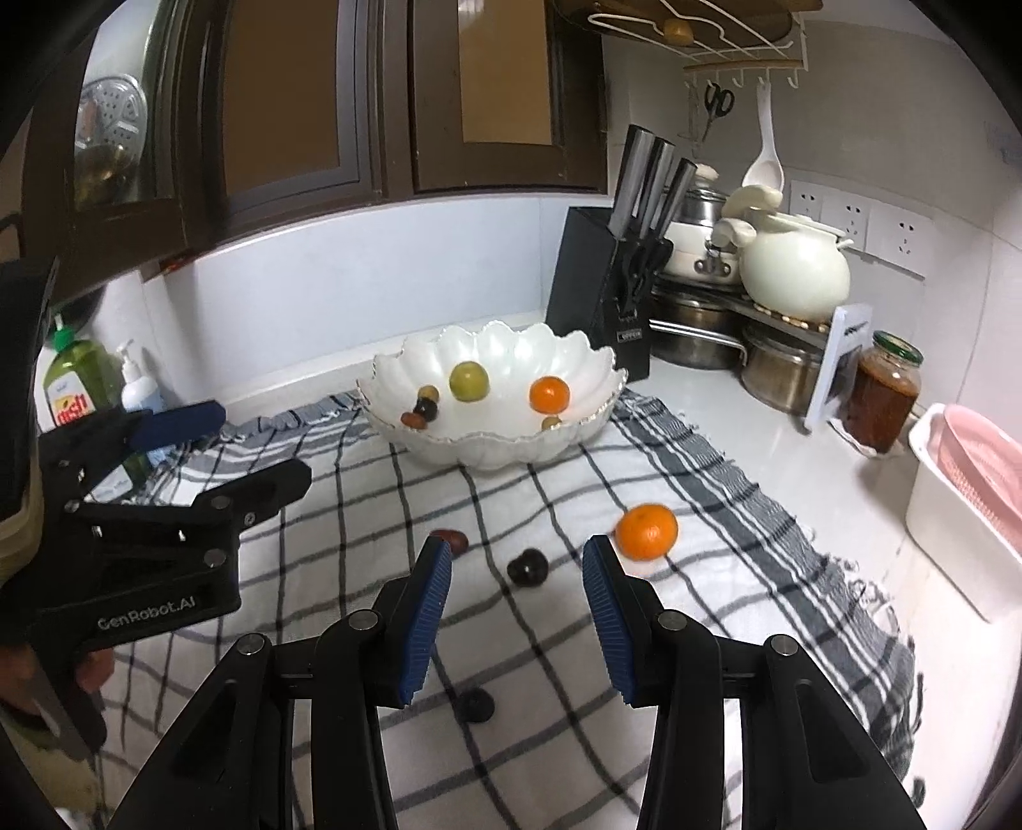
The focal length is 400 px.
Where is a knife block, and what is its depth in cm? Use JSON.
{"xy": [591, 281], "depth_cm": 44.8}
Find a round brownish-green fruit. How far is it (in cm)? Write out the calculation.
Pixel: (470, 382)
Opposite edges: (466, 361), (471, 401)
Apparent size = √((471 - 466)² + (401 - 361)²) = 40 px
Physical size ≈ 4.8 cm
Depth = focal length × physical size / apparent size = 400 × 4.8 / 40 = 48.0 cm
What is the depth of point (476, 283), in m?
0.548
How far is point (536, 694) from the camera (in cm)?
19.7
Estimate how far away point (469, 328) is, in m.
0.579
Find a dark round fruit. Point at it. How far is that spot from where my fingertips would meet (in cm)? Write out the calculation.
Where the fingertips would meet: pixel (520, 548), depth ≈ 12.9 cm
Dark round fruit: pixel (530, 569), depth ≈ 25.6 cm
Forward = object depth - fingertip depth = 25.6 - 12.9 = 12.7 cm
Right of the fingertips ≈ 0.8 cm
Down from the fingertips ≈ 5.1 cm
Distance = √(forward² + right² + down²) = √(12.7² + 0.8² + 5.1²) = 13.7 cm
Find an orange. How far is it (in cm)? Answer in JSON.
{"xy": [647, 531], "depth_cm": 26.2}
